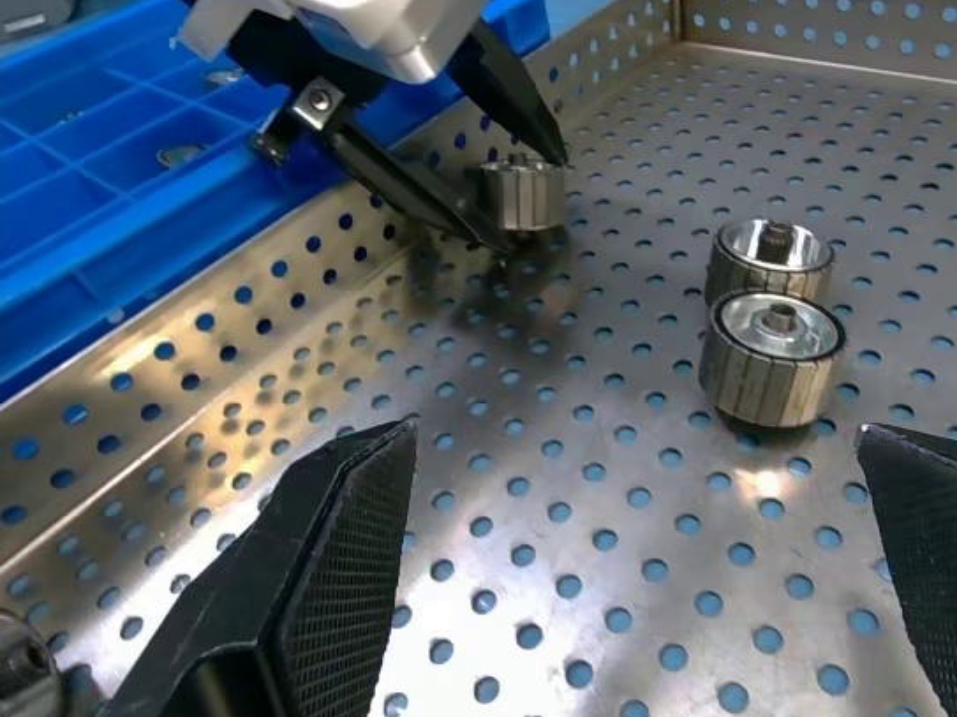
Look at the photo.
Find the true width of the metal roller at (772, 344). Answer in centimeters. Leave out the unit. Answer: 3.2
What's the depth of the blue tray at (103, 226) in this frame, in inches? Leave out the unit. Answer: 8.0
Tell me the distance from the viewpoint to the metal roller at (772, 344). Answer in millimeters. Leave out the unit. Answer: 173
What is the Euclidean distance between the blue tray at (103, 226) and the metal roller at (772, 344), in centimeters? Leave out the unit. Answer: 19.5
